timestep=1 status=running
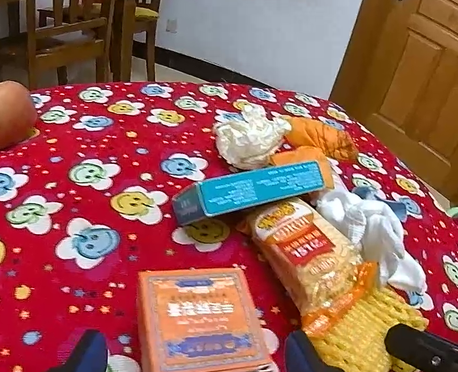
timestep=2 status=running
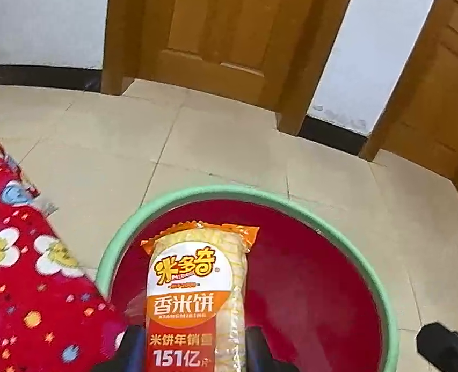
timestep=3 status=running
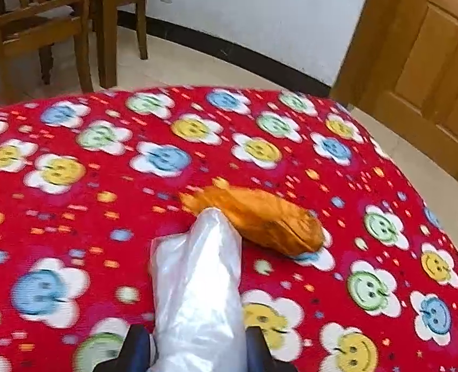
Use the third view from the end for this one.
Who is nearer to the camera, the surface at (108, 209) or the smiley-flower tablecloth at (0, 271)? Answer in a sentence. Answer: The smiley-flower tablecloth at (0, 271) is in front.
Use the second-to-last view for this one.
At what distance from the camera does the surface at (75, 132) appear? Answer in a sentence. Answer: Its depth is about 123.6 centimeters.
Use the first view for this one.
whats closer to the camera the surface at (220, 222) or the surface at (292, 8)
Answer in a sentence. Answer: The nearer one is the surface at (220, 222).
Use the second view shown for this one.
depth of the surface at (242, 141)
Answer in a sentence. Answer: The surface at (242, 141) sits about 144.4 centimeters away.
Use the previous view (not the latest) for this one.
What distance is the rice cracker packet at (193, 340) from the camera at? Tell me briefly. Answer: About 10.1 centimeters from the camera.
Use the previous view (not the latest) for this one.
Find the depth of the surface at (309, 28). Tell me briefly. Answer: Maybe 140.5 centimeters.
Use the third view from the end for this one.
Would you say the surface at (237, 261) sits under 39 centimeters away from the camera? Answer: Yes
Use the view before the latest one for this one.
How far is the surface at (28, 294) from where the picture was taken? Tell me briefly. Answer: Roughly 15.7 centimeters from the viewpoint.
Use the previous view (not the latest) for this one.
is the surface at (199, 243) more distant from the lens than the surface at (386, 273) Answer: No
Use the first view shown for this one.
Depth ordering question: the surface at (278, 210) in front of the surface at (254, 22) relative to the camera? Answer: Yes
